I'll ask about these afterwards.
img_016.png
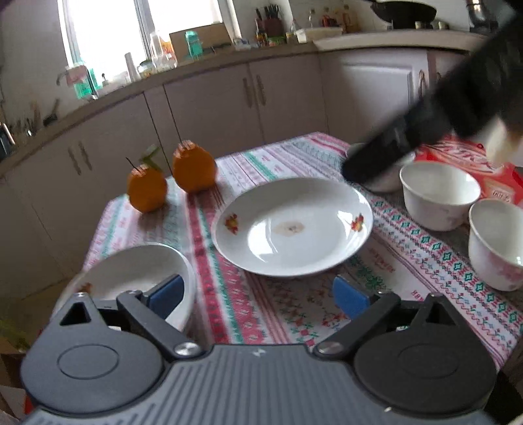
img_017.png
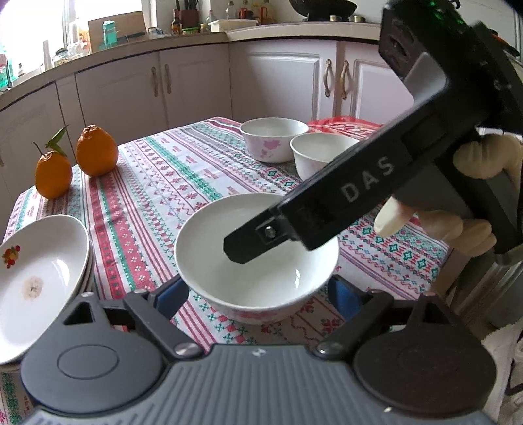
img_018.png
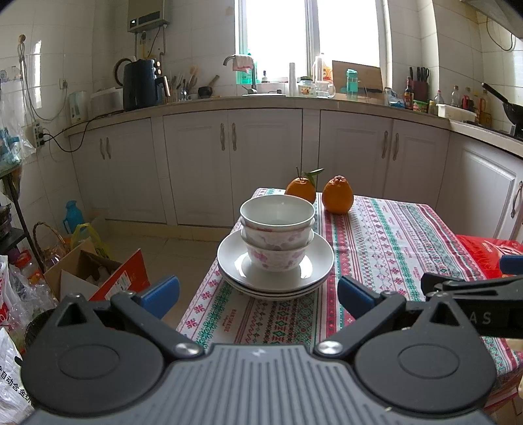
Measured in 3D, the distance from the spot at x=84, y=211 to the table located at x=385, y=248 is 74.3 inches.
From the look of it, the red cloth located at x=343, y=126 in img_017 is 22.4 inches from the camera.
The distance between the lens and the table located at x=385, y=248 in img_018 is 17.8 inches.
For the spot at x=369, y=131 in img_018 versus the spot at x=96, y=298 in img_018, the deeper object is the spot at x=369, y=131 in img_018.
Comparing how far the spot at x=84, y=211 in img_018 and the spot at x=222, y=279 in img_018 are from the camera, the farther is the spot at x=84, y=211 in img_018.
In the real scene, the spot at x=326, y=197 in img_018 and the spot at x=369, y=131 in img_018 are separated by 28.6 inches, point to point.
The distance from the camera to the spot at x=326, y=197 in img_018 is 22.6 inches.
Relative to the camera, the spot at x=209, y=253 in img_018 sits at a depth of 55.3 inches.
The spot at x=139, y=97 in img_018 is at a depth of 44.9 inches.
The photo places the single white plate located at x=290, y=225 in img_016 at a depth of 11.9 inches.
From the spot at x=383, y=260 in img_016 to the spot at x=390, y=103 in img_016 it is 31.7 inches.
